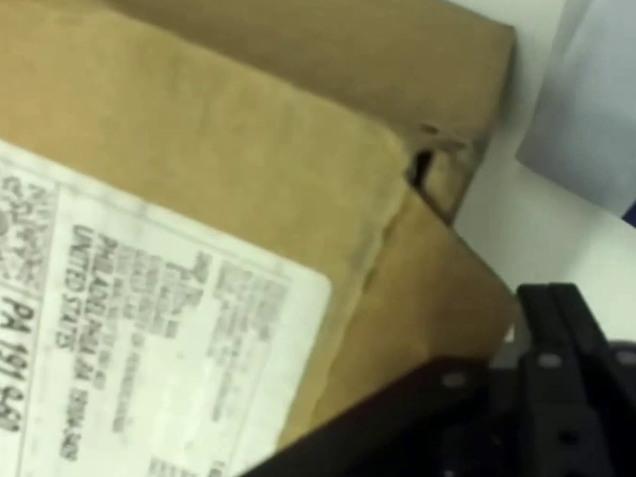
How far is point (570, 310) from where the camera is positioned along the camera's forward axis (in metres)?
0.14

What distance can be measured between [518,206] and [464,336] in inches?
4.35

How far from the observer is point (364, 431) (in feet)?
0.35

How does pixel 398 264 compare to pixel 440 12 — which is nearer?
pixel 398 264

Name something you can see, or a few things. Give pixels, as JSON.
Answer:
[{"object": "printed label", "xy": [122, 308]}, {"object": "cardboard box", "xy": [235, 119]}]

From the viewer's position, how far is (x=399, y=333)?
0.13 metres

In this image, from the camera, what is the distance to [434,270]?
0.404ft

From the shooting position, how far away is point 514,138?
0.707ft

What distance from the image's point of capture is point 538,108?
206 mm

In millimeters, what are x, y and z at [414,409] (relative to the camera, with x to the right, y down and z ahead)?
(16, 28, 110)

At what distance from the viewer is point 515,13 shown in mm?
202

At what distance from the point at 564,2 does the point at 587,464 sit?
0.15m

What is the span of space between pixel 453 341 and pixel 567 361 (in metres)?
0.02

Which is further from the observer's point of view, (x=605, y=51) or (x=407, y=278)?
(x=605, y=51)

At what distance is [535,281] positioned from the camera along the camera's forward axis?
0.24m

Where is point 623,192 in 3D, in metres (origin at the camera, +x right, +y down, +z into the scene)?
(0.095, -0.015, 0.205)
